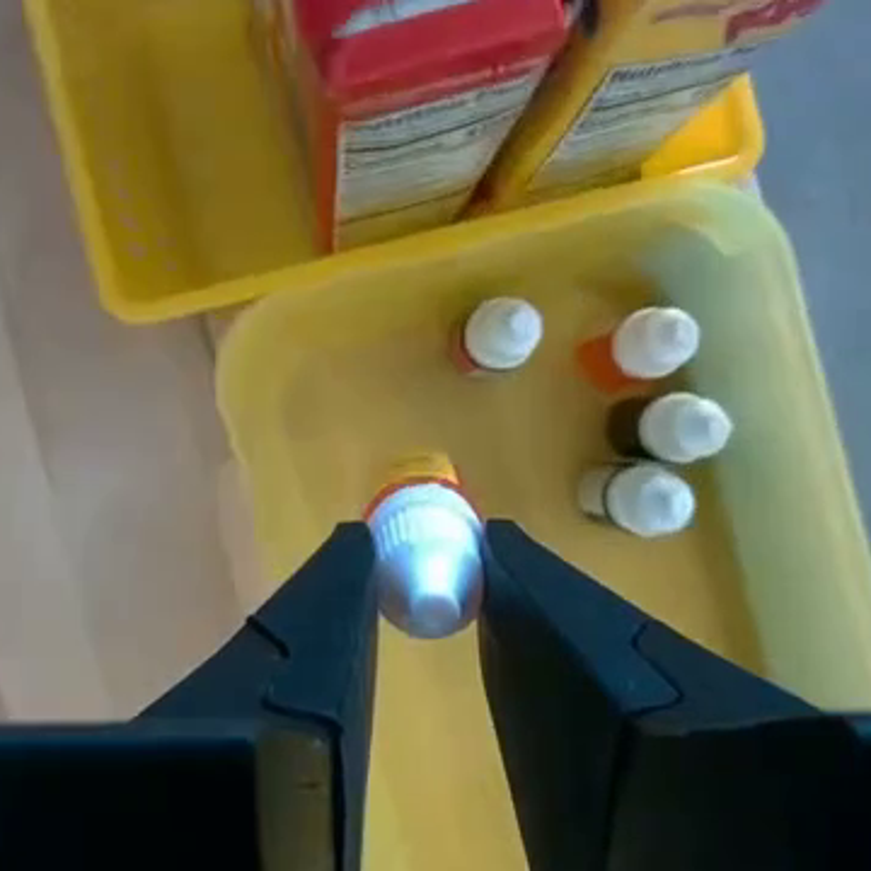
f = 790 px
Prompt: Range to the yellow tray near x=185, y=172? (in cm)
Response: approx. 22.5 cm

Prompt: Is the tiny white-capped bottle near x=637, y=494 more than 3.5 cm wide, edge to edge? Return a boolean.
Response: false

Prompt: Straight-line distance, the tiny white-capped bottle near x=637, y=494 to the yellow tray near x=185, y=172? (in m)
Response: approx. 0.152 m

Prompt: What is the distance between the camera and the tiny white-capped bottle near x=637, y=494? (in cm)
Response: approx. 19.7 cm

